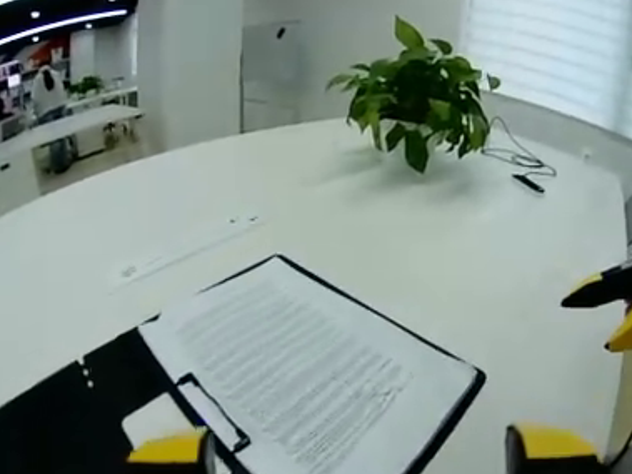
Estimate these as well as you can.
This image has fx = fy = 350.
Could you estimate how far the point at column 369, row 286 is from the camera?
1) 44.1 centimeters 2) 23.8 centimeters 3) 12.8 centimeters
1) 44.1 centimeters
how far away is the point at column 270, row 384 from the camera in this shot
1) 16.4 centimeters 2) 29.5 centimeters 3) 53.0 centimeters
2) 29.5 centimeters
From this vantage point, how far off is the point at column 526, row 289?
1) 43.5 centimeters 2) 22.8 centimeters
1) 43.5 centimeters
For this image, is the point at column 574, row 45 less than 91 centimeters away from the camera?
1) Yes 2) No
2) No
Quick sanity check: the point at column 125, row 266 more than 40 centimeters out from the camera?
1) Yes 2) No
1) Yes
